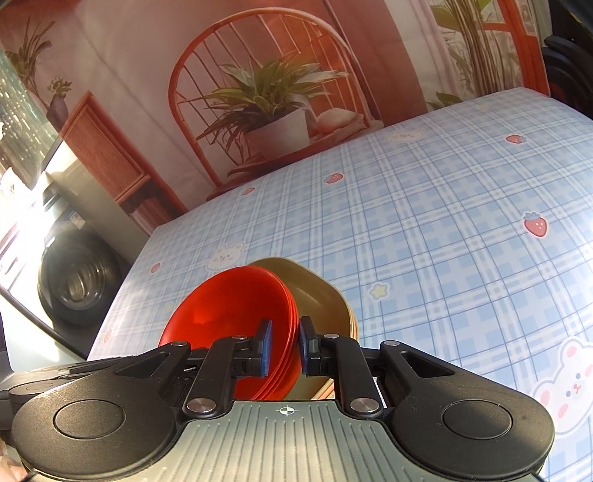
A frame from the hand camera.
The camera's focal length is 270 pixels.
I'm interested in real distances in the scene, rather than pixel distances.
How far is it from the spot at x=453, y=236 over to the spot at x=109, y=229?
Estimated: 1545 mm.

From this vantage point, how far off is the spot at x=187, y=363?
I'd say 84 mm.

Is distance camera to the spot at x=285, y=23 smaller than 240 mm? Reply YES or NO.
NO

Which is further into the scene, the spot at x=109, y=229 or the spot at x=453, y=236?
The spot at x=109, y=229 lies farther out.

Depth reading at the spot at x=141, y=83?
I'd say 473 mm.

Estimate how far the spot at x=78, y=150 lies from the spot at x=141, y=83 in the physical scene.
I get 297 mm.

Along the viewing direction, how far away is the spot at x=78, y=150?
It's 583 mm away.

